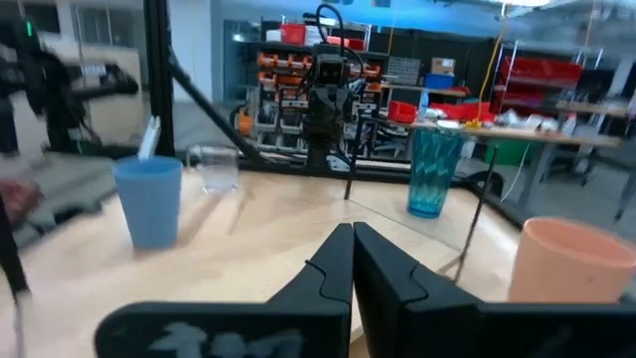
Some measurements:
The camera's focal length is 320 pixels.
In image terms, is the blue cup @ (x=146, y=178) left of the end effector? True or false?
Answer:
true
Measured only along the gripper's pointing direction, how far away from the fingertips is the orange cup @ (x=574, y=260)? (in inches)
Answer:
4 in
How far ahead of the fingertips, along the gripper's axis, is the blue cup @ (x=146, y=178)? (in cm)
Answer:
25 cm
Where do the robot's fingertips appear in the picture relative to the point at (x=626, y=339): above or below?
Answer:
above
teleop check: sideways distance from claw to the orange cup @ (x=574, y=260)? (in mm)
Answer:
177 mm right
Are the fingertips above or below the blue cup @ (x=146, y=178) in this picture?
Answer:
below
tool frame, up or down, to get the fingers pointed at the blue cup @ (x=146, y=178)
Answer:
down
